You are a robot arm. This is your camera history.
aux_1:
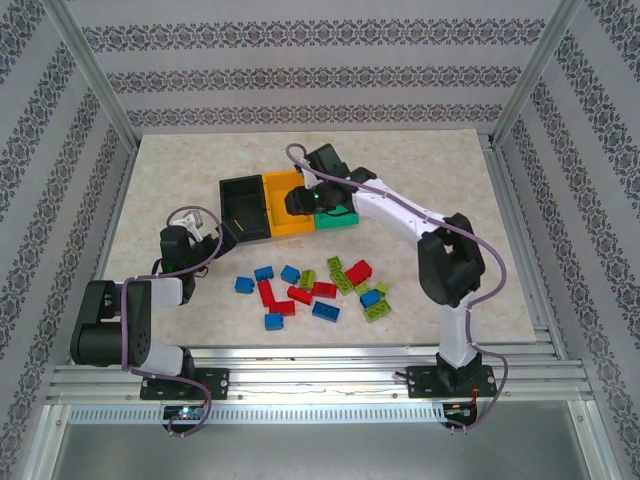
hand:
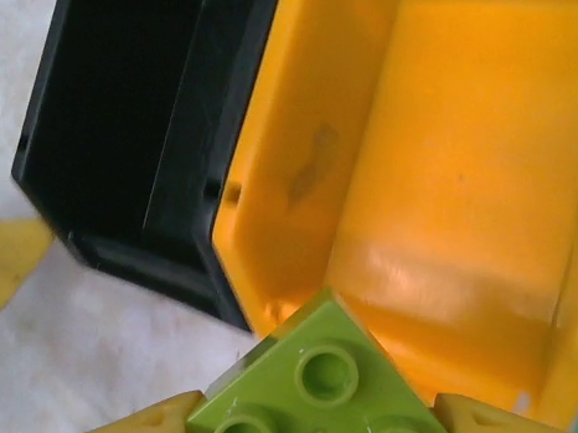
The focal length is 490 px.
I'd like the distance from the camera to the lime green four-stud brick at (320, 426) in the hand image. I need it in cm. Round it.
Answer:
approx. 7 centimetres
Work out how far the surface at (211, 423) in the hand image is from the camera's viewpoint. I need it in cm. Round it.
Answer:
approx. 8 centimetres
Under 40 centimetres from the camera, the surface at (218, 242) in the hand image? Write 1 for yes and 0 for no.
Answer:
1
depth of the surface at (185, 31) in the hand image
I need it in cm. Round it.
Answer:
approx. 29 centimetres
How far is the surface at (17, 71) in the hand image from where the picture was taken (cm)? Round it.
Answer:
approx. 37 centimetres
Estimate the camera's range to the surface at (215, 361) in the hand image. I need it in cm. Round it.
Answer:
approx. 26 centimetres
